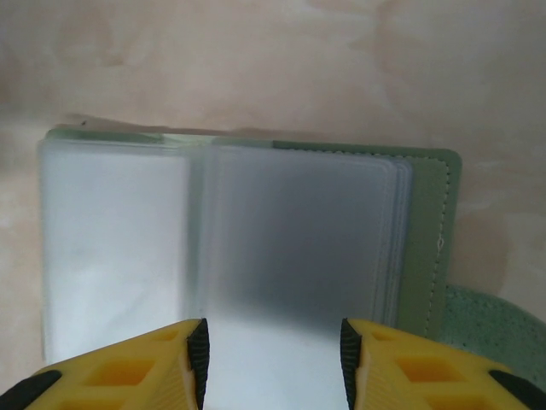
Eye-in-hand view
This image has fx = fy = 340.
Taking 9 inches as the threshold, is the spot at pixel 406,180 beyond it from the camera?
nope
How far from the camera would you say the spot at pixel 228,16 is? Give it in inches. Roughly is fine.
about 5 inches
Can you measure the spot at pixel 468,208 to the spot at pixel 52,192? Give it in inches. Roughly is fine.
about 6 inches
